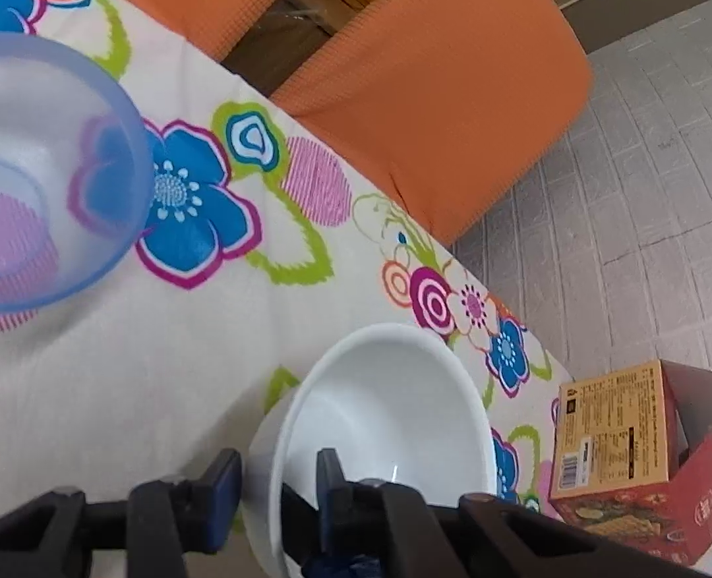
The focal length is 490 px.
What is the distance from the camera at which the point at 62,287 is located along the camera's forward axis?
0.118 meters

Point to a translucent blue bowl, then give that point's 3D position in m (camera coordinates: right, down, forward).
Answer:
[0, 173], at (-0.131, -0.048, 0.146)

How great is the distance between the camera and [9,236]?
0.471ft

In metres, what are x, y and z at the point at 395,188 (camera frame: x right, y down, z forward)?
(0.065, -0.164, 0.789)

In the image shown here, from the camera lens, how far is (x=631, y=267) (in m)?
0.693

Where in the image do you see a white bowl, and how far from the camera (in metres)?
[390, 422], 0.198 metres

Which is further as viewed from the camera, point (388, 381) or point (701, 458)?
point (701, 458)

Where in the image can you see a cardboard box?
(629, 449)

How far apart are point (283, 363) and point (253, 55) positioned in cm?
76.0

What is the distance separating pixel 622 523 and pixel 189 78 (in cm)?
48.0

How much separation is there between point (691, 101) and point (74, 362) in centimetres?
102.8

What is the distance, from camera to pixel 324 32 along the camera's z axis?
0.835 m

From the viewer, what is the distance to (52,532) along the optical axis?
6.6 cm

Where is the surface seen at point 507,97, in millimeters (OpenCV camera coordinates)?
(235, -294, 688)

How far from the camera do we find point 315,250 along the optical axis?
0.847 feet

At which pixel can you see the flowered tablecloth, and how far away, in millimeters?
[39,404], 135 millimeters

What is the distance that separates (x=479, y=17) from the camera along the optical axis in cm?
60.5

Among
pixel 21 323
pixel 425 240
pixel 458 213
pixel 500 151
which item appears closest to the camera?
pixel 21 323

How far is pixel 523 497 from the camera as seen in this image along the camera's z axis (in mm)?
342

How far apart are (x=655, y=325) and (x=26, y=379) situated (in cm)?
72.8

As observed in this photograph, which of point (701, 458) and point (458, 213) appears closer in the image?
point (701, 458)
